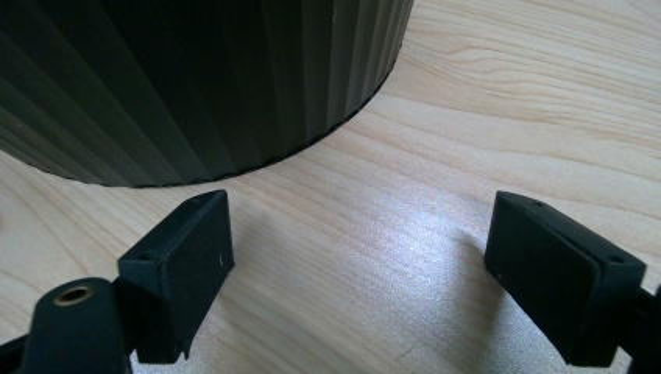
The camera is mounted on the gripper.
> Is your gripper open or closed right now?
Your gripper is open, with its two fingers spread wide apart.
> does point (x=109, y=253) exceed 24 cm in distance from the camera
(Y/N)
N
> Depth of point (x=412, y=52) from the viewer? Report lengths in cm.
14.4
> Depth check: is the bin wall at pixel (x=194, y=77) in front of point (x=345, y=296) from the camera's point of view? (Y/N)
Y
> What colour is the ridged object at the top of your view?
Black
> Is point (x=345, y=352) less than 6 cm out from the lens? (Y/N)
N
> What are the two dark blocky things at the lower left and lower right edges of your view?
Your gripper's fingers
